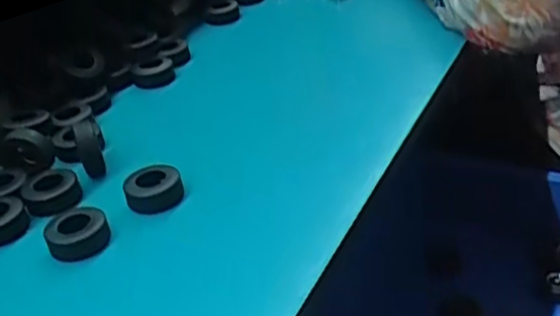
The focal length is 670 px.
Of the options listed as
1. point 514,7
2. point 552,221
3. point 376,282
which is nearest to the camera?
point 514,7

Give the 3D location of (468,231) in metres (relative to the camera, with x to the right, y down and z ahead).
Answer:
(0.196, 0.076, 0.703)

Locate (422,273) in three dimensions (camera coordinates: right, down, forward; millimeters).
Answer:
(142, 115, 672)

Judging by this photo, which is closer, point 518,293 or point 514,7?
point 514,7

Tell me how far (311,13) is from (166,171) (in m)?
0.487

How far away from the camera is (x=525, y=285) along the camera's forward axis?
68.9cm

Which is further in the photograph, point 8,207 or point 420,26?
point 420,26

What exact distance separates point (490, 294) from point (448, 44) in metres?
0.256

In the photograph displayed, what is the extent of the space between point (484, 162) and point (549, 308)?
162 mm

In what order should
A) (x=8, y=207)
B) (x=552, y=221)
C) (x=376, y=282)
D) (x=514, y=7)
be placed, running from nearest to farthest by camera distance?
(x=8, y=207), (x=514, y=7), (x=376, y=282), (x=552, y=221)

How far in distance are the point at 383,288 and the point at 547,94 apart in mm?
304

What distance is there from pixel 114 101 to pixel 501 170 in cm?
41.7

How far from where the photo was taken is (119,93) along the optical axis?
669mm

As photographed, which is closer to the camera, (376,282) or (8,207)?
(8,207)

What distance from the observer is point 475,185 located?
721 mm

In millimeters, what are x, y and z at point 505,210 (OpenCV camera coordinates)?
(242, 56, 724)

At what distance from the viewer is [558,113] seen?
757mm

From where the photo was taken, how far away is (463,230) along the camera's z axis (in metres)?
0.702

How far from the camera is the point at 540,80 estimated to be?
752 mm

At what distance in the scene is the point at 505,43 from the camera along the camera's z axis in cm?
58.9

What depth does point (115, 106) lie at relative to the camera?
2.123ft

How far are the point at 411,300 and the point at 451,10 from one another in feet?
0.925

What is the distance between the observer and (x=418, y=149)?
68.8 centimetres
